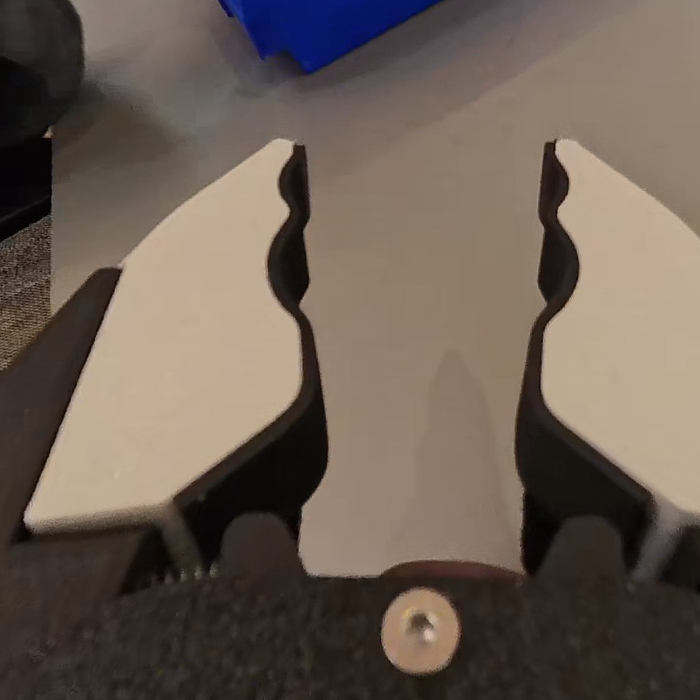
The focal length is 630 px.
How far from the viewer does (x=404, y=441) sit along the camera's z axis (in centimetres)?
23.2

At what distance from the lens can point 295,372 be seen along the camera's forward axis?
0.080 metres

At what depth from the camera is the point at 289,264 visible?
0.323ft

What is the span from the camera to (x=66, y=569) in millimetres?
67

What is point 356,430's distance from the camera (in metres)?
0.240

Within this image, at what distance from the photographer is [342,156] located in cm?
30.7

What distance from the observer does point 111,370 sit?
0.082 m

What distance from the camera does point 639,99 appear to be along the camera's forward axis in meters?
0.258

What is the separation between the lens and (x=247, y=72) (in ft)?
1.210
